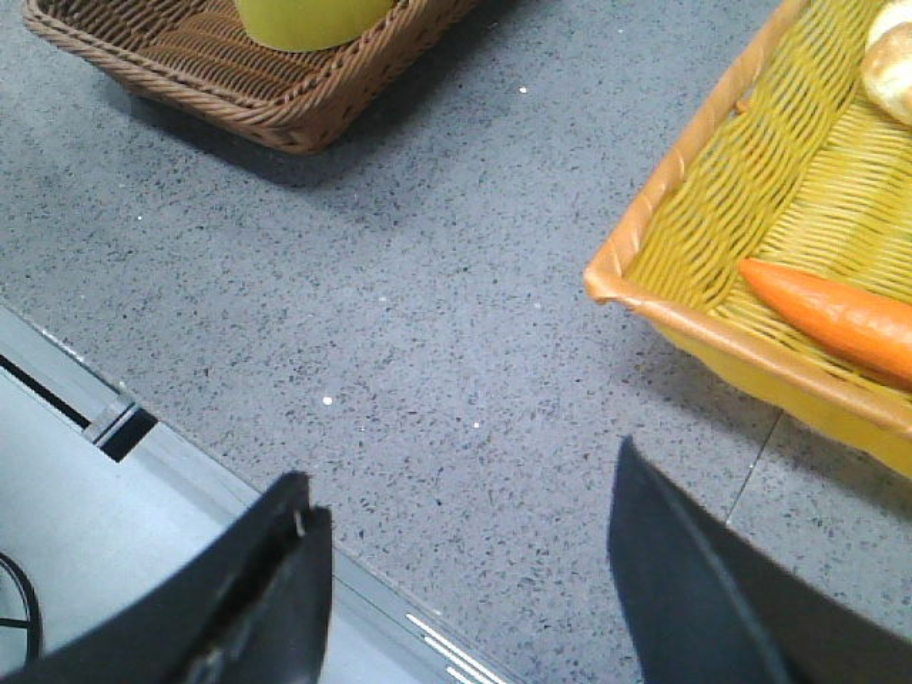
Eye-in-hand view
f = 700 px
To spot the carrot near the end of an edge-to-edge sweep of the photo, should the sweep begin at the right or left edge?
left
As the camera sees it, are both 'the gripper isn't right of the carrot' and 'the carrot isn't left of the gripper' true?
yes
